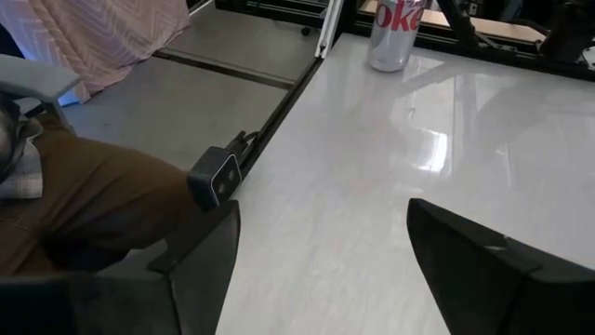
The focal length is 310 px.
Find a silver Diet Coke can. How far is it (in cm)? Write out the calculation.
Location: (383, 50)
Edges: (373, 28), (415, 38)
Size in pixels = sqrt((415 - 373)**2 + (38 - 28)**2) = 43 px
Physical size ~ 6.3 cm
Depth = focal length * physical size / size in pixels = 310 * 6.3 / 43 = 45.4 cm
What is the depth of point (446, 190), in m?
0.324
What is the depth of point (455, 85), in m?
0.457
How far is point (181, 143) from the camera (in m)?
1.515
